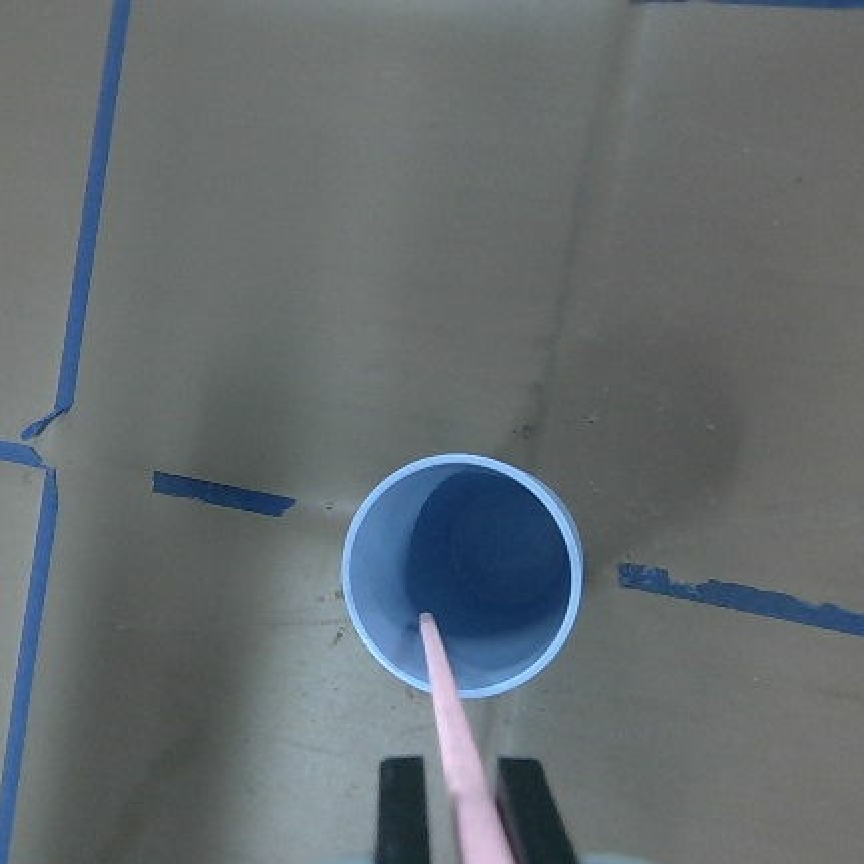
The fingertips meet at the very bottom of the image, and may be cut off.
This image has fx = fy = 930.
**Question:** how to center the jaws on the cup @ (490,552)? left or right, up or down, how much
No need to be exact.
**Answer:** 3 cm right, 1 cm up

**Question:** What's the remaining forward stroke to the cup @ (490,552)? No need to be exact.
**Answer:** 24 cm

